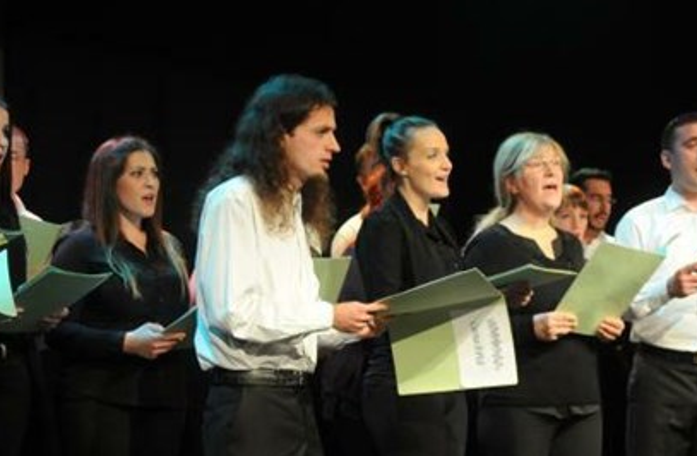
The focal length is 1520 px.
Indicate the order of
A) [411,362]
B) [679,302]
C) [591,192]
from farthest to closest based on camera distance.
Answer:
1. [591,192]
2. [679,302]
3. [411,362]

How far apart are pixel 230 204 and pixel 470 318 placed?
0.69 metres

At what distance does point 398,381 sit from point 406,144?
0.65 m

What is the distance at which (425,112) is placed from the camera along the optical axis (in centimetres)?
744

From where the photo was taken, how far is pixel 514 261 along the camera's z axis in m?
4.10

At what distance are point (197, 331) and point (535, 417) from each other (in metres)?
1.03

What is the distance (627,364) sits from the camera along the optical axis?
19.9 ft

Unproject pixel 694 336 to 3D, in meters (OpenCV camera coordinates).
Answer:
(0.98, 0.31, 4.28)

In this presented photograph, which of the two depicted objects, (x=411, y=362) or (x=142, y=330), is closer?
(x=411, y=362)

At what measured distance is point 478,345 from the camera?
3666mm

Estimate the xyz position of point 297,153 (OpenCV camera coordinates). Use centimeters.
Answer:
(-11, -17, 344)

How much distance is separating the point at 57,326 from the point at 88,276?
820 mm

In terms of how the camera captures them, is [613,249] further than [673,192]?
No

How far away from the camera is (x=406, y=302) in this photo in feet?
11.2

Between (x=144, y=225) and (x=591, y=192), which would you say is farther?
(x=591, y=192)

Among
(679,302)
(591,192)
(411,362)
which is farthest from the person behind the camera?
(591,192)

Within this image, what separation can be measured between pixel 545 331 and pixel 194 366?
2.46 m

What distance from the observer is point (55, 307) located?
148 inches

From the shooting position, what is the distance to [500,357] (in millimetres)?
3702

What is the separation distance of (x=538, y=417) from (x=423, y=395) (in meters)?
0.43

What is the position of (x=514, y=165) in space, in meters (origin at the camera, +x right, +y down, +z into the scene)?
(0.45, -0.17, 4.14)

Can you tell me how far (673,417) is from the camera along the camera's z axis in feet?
14.0

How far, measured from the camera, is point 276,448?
3.34 meters
